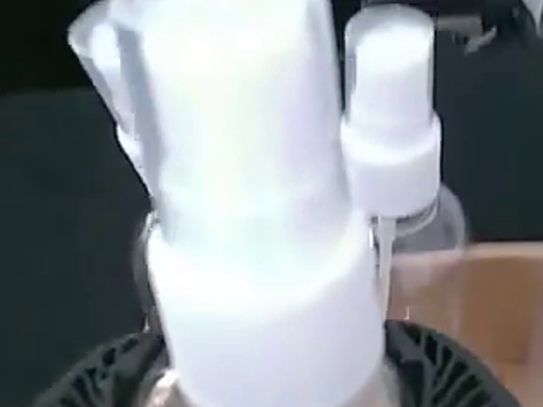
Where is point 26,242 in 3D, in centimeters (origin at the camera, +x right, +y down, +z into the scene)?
(-9.3, 1.5, 30.4)

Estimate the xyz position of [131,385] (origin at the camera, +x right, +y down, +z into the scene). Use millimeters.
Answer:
(-19, 25, 109)

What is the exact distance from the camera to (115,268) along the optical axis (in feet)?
0.950

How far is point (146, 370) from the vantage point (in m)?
0.112

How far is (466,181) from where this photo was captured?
31.5 centimetres

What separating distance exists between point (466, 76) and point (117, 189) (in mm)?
168

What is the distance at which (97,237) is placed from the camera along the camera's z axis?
0.302 metres

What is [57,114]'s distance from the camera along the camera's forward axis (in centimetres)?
35.6

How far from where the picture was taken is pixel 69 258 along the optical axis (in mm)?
296

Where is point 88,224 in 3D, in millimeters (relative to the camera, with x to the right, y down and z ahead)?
(-71, 8, 307)

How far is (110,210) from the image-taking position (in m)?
0.311

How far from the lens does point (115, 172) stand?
1.068 ft

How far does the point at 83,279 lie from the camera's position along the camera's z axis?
0.288m
